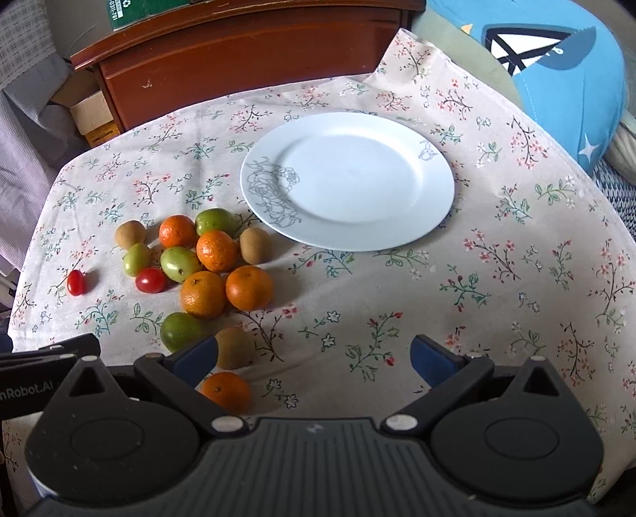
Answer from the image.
<question>Find the depth of point 368,391. A rough figure will do.</question>
<answer>About 17 centimeters</answer>
<question>Please report the distance between the lens and point 408,186. A rough figure will do.</question>
<answer>About 26 centimeters</answer>
<question>What's the camera's distance to point 81,331? A rough figure will do.</question>
<answer>About 19 centimeters</answer>
<question>What's the depth of point 80,245 in this frame? A rough figure will do.</question>
<answer>About 25 centimeters</answer>
<question>Measure how far point 185,238 and point 80,245 are from each other. A rough figure will do.</question>
<answer>About 16 centimeters</answer>
